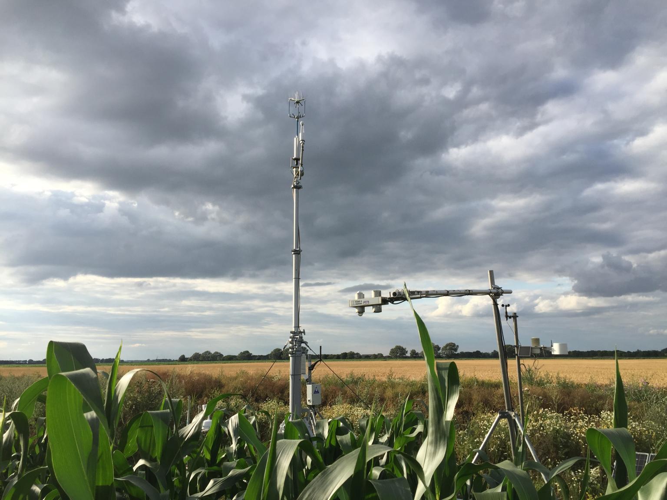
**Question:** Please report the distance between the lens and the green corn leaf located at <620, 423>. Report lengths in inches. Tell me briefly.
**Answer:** The camera sees the green corn leaf located at <620, 423> at a depth of 103.0 in.

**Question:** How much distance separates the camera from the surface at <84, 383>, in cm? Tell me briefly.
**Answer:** In camera coordinates, the surface at <84, 383> has a depth of 228.2 cm.

